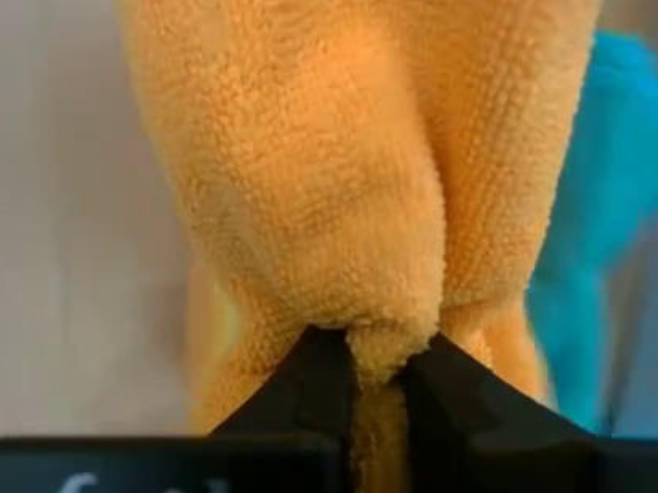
Input: From where the camera stands, is pixel (356, 130) or pixel (170, 487) closer?
Output: Pixel (170, 487).
Input: How far into the scene is pixel (21, 242), counting from the camera?
Output: 178 mm.
Input: Straight-line distance, pixel (492, 98) to the orange microfiber towel located at (353, 170)?
Output: 27 mm.
Input: For this image, determine the depth of the orange microfiber towel located at (353, 170).
Output: 87 mm.
Input: Tell me how far into the scene pixel (258, 77) sits, measured from the camera.
Output: 86 mm.
Input: distance pixel (170, 487) and pixel (77, 53)
Output: 175 mm.
Input: How far is pixel (87, 151) from me, looking through this camera?
Output: 180 mm.
